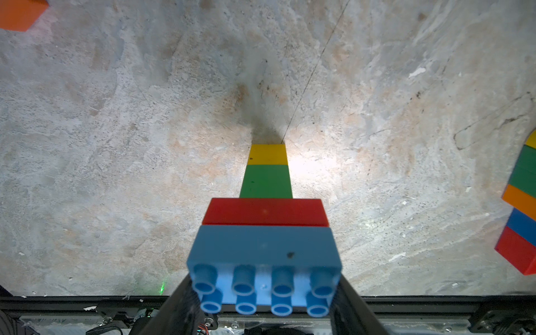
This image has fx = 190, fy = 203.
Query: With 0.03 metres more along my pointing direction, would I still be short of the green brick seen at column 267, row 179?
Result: Yep
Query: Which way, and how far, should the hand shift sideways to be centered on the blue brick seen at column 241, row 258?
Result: Left: 0.010 metres
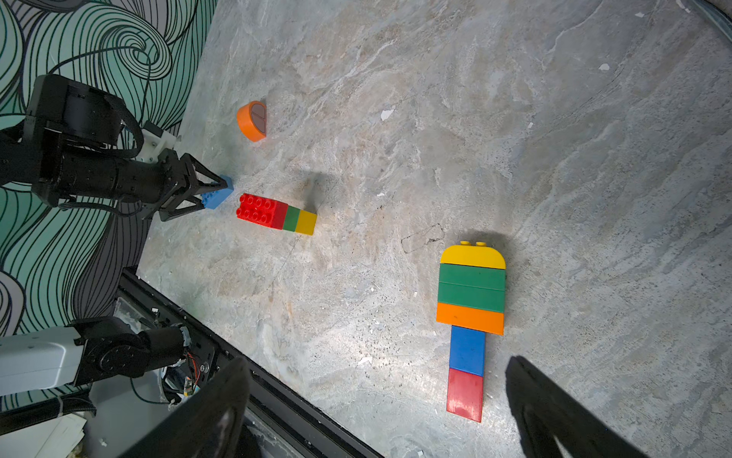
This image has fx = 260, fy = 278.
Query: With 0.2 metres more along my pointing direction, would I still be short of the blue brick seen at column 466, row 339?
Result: Nope
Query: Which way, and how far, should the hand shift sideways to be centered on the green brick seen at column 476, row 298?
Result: Right: 0.103 metres
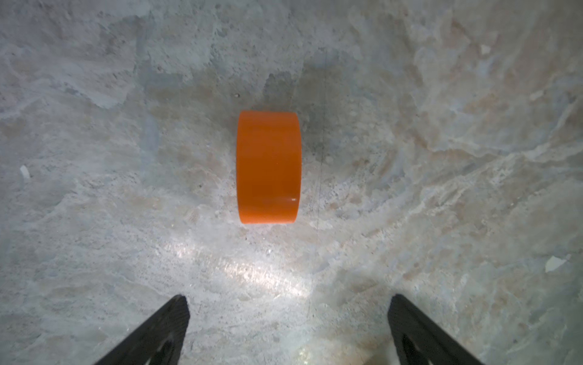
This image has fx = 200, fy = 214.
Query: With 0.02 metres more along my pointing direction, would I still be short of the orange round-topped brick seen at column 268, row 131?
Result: Yep
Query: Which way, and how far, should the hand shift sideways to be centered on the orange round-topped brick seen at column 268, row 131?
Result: Left: 0.010 metres
